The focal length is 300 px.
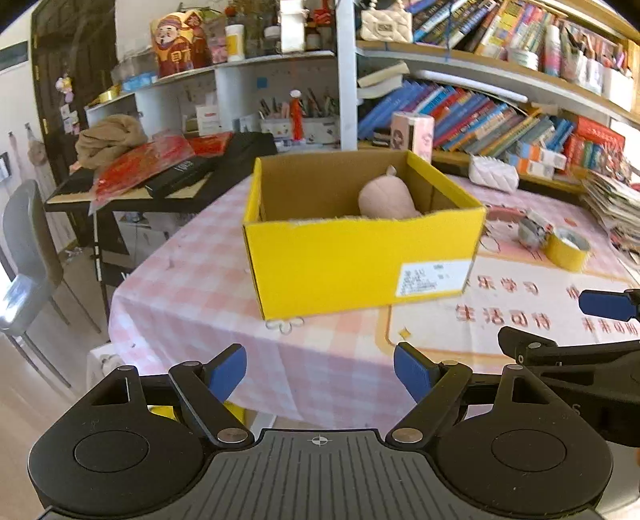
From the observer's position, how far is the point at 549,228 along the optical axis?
0.378 m

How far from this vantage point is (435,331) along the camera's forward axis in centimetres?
29.2

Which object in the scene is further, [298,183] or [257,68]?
[257,68]

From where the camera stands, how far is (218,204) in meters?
0.554

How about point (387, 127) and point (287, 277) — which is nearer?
point (287, 277)

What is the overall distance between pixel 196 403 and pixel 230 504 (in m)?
0.037

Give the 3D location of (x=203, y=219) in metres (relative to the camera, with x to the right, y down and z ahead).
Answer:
(-0.215, -0.103, 0.505)

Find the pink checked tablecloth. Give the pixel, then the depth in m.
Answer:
(192, 296), 0.346 m

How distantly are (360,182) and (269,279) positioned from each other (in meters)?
0.248

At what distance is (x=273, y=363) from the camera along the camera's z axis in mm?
311

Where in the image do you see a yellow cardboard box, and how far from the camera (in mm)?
(360, 260), 277 mm

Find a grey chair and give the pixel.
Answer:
[28, 256]

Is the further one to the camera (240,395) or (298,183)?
(298,183)

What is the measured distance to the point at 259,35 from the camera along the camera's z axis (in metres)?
0.665

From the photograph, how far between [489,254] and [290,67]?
91.1 centimetres

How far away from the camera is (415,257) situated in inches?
11.21

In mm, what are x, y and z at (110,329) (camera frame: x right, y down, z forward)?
(-345, 87, 394)

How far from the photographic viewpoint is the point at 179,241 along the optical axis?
1.475ft

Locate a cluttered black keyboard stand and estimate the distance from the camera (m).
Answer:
(160, 176), 0.601 m

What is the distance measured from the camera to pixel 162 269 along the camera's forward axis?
0.391m

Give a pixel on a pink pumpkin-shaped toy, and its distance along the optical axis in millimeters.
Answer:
(386, 198), 393 millimeters

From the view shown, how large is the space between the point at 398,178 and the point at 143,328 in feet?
1.486
